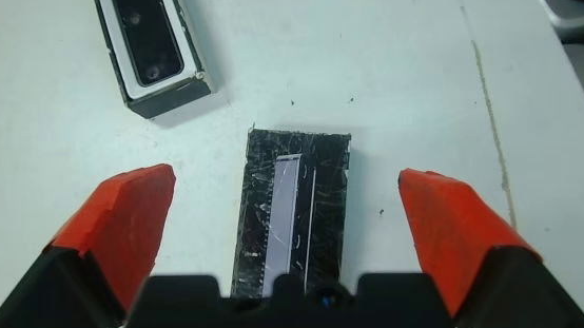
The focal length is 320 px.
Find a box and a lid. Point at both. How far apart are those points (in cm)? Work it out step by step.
Box: at (197, 77), depth: about 18.3 cm
Lid: at (292, 217), depth: about 16.4 cm
Gap in the image plane: about 9.7 cm
Depth gap = 18.3 - 16.4 = 1.9 cm
Total distance = sqrt(gap in the image plane^2 + depth gap^2) = sqrt(9.7^2 + 1.9^2) = 9.9 cm
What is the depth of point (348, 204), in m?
0.183
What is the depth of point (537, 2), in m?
0.177
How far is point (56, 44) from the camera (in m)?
0.223
